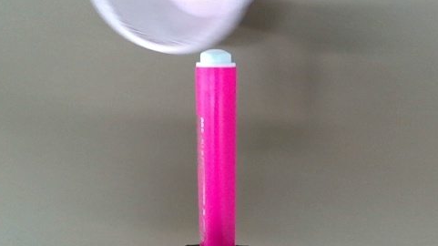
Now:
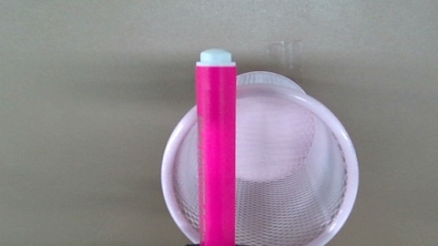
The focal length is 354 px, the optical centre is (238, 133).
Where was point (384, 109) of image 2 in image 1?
out of view
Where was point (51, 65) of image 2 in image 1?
out of view
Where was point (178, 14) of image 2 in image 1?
out of view
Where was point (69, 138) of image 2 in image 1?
out of view
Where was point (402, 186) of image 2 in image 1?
[341, 26]
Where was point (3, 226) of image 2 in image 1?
[0, 57]
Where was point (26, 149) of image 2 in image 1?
out of view
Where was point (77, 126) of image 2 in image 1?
out of view
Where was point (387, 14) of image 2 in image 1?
out of view
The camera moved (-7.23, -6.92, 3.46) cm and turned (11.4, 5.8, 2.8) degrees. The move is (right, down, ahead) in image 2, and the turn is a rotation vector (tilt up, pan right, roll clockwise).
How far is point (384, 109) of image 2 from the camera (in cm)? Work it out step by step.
In image 1: out of view, so can't triangulate
Depth ~ 24.5 cm
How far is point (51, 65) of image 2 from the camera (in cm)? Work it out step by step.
In image 1: out of view, so can't triangulate
Depth ~ 24.4 cm
